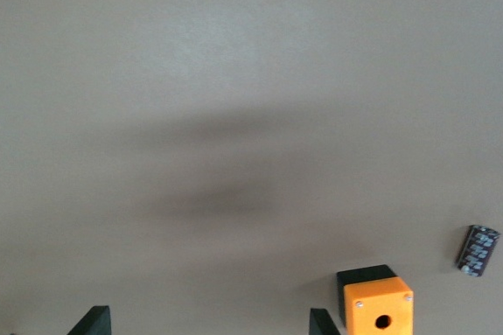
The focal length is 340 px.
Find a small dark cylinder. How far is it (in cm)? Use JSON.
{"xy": [476, 248], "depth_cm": 42.7}
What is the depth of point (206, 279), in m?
0.449
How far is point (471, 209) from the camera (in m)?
0.433
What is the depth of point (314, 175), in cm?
40.9
